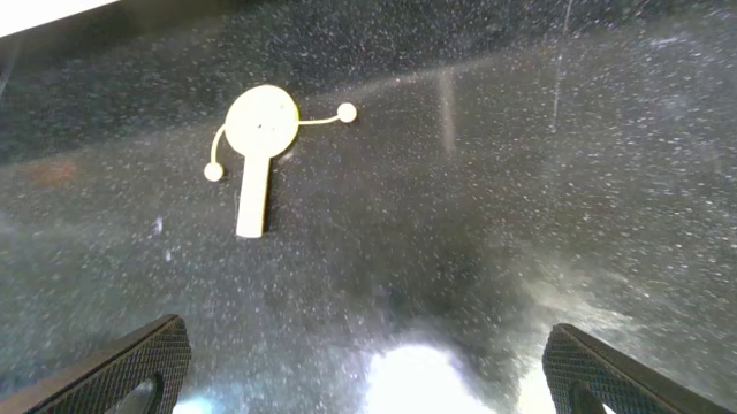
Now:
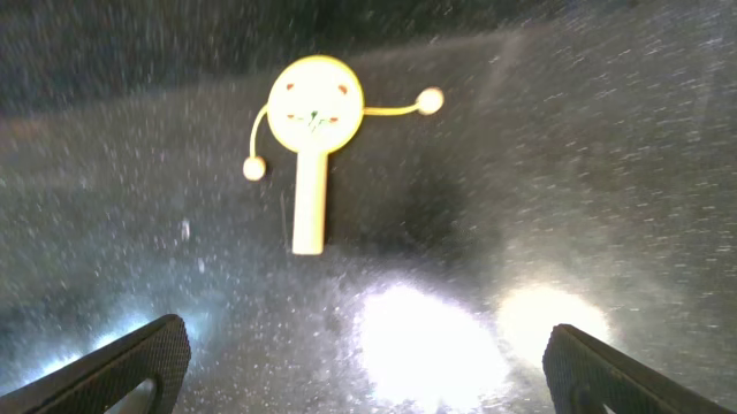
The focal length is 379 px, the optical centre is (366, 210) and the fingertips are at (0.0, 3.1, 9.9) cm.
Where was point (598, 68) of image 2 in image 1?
[474, 82]
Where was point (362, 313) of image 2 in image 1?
[295, 289]
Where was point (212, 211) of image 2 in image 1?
[180, 209]
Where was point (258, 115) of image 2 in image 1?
[218, 131]
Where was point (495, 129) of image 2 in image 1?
[399, 131]
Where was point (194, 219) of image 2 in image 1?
[165, 216]
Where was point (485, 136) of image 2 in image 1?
[391, 137]
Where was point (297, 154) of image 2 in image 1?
[245, 157]
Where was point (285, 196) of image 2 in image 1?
[237, 194]
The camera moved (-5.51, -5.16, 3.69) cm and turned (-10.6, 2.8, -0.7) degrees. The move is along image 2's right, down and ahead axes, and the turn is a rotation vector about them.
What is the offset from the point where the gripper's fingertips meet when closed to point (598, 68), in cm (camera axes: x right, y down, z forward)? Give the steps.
Match in image 1: (474, 82)
Lens distortion: small
Without the rotation = (474, 82) rotated by (10.6, -2.8, 0.7) degrees = (465, 1)
Shift in x = 465 - 598 = -133 px
Pixels from centre = 465 - 366 = 99 px
Depth = (focal length * move right - pixels from centre * move ahead) / shift = (379 * (-5.51) - 99 * 3.69) / (-133) = (-2088.29 - 365.31) / (-133) = -2453.6 / (-133) = 18.4 cm
Right of the camera = (x - centre x) * depth / focal length = (598 - 366) * 18.4 / 379 = 11.3 cm
Down from the camera = (y - centre y) * depth / focal length = (68 - 210) * 18.4 / 379 = -6.9 cm
Offset = (right, down, depth) - fingertips = (11.3, -6.9, 18.4) - (0.0, 3.1, 9.9) = (11.3, -10.0, 8.5) cm
Between the fingers? no
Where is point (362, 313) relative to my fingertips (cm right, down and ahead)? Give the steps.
Match in image 1: (295, 289)
Lens distortion: small
Without the rotation = (295, 289) rotated by (10.6, -2.8, 0.7) degrees = (277, 217)
Shift in y = 217 - 313 = -96 px
Pixels from centre = 217 - 210 = 7 px
Depth = (focal length * move down - pixels from centre * move ahead) / shift = (379 * (-5.16) - 7 * 3.69) / (-96) = (-1955.64 - 25.83) / (-96) = -1981.47 / (-96) = 20.6 cm
Right of the camera = (x - centre x) * depth / focal length = (362 - 366) * 20.6 / 379 = -0.2 cm
Down from the camera = (y - centre y) * depth / focal length = (313 - 210) * 20.6 / 379 = 5.6 cm
Offset = (right, down, depth) - fingertips = (-0.2, 5.6, 20.6) - (0.0, 3.1, 9.9) = (-0.2, 2.5, 10.7) cm
Between the fingers? no
